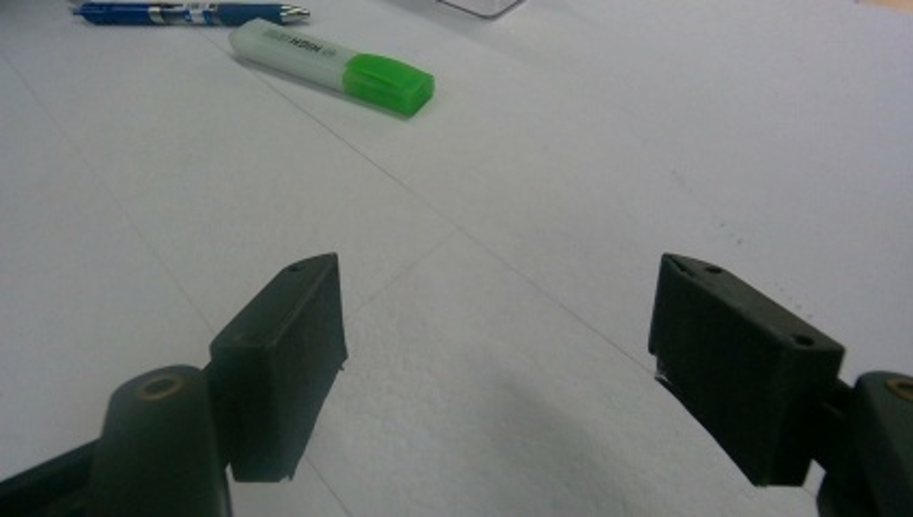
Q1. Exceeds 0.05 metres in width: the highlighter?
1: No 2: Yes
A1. 1: No

